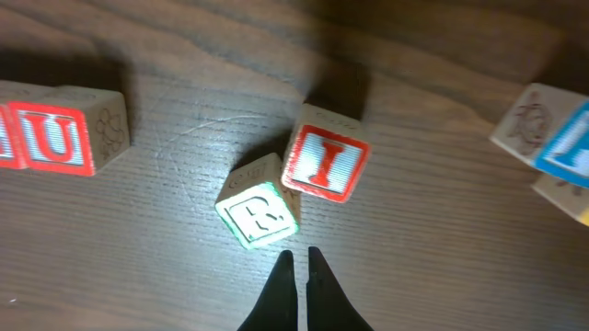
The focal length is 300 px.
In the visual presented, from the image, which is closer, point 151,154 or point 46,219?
point 151,154

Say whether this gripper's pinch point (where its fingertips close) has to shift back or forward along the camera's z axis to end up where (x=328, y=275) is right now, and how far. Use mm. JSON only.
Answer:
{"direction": "back", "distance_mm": 21}

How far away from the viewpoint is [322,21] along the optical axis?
126 millimetres

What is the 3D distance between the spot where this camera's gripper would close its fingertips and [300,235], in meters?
0.08

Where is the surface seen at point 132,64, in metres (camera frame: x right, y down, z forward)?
(-0.073, -0.046, 0.136)

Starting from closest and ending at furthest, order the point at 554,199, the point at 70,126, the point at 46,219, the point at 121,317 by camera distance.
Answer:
the point at 70,126 < the point at 554,199 < the point at 46,219 < the point at 121,317

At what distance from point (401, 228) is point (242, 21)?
0.447 ft

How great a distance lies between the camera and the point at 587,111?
4.27 inches

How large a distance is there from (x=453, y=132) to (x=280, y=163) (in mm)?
86

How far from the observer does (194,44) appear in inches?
5.18

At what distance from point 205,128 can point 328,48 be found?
0.229ft

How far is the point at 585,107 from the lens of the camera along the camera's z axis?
0.354 feet

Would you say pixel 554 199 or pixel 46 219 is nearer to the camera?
pixel 554 199

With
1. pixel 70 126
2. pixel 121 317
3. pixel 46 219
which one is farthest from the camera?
pixel 121 317

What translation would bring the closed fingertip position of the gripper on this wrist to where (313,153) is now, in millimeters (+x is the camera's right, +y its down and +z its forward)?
(9, -39, 25)

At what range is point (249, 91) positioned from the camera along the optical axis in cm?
14.0

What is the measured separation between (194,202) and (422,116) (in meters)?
0.13

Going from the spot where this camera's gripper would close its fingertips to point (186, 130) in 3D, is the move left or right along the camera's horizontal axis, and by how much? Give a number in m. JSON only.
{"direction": "left", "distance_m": 0.053}

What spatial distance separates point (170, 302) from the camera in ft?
0.67

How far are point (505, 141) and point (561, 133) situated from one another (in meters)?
0.02

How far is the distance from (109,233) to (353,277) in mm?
154

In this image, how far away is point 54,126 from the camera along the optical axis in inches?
4.65

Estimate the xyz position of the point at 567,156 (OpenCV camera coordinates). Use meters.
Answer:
(0.108, -0.003, 0.116)

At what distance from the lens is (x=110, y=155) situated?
0.451 feet

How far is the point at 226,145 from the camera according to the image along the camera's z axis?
152 millimetres

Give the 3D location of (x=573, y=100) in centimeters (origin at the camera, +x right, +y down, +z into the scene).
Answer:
(10.6, -2.4, 11.1)
